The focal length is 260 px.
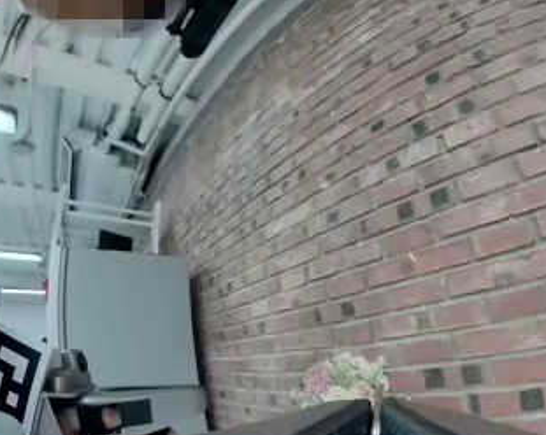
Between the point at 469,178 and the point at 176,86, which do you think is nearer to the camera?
the point at 469,178

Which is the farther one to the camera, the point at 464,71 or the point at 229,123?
the point at 229,123

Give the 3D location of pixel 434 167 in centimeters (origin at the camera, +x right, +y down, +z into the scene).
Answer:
(32.9, -11.9, 48.7)

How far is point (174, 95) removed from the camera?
1748 mm

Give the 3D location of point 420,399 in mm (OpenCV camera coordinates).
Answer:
(272, 366, 390)

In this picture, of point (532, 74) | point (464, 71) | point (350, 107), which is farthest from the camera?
point (350, 107)

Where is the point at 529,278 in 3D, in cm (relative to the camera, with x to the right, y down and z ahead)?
(41.5, 8.9, 29.0)

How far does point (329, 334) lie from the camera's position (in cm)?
62.2

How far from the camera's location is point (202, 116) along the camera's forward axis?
187.7cm

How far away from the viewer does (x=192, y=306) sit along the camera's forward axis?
138.7 cm

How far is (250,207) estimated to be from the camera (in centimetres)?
105.7

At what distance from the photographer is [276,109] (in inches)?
42.39

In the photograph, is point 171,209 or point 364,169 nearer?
point 364,169

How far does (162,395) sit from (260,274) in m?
0.729

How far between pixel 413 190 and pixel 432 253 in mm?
150

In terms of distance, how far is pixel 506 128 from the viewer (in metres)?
0.376

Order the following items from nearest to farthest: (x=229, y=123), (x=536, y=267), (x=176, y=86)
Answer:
(x=536, y=267), (x=229, y=123), (x=176, y=86)

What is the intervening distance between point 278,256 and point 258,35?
4.407 ft

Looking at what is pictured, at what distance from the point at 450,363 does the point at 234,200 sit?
1004 millimetres

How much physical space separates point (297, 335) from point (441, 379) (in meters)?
0.426

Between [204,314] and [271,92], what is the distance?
1.034 metres

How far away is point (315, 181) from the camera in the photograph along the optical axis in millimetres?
784

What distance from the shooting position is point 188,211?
1648 mm
